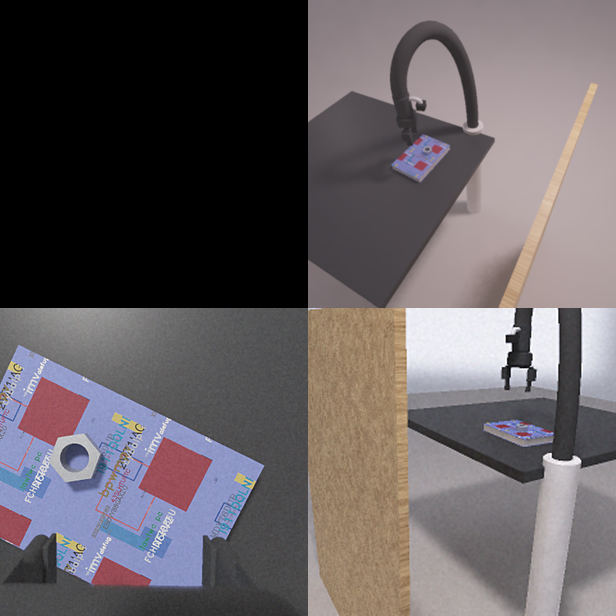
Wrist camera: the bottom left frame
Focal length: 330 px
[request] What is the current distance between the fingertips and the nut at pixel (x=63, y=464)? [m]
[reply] 0.115 meters
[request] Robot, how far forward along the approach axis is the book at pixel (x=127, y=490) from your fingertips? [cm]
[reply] 11.3 centimeters
